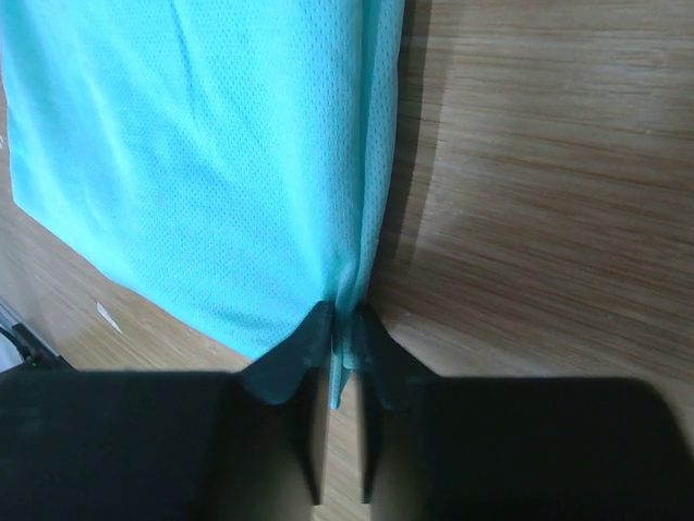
Work out whether the point at (195, 59) or the point at (348, 397) is the more distant one.
a) the point at (348, 397) b) the point at (195, 59)
Answer:
a
What distance is the point at (610, 301) from the camera at?
a) 15.1 centimeters b) 22.3 centimeters c) 6.9 centimeters d) 10.2 centimeters
Answer:
d
Which has more distance from the camera: the point at (497, 403) or the point at (280, 91)?
a) the point at (280, 91) b) the point at (497, 403)
Answer:
a
Which has the larger distance to the camera, the point at (198, 158) or the point at (391, 202)?
a) the point at (391, 202) b) the point at (198, 158)
Answer:
b
Determine the distance from the point at (610, 301) to the point at (391, 202).
a) 2.9 centimeters b) 4.3 centimeters c) 2.0 centimeters d) 6.4 centimeters
Answer:
d
